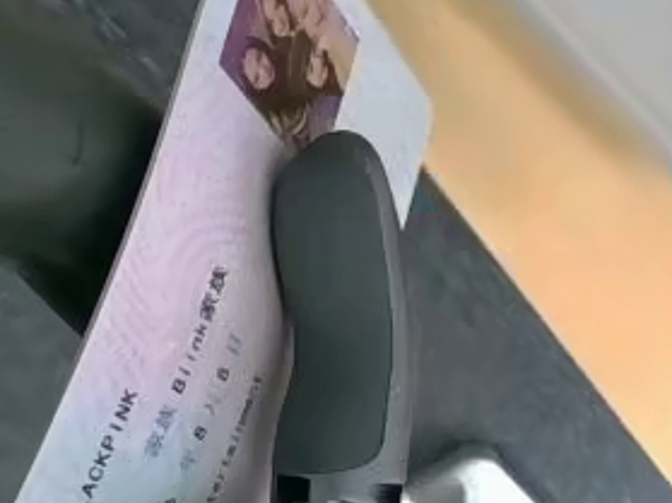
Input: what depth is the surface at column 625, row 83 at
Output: Around 19.2 centimeters.
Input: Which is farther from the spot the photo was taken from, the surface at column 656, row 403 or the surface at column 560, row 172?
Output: The surface at column 656, row 403.
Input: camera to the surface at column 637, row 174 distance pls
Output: Around 24.3 centimeters.
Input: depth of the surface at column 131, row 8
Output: Around 93.0 centimeters.
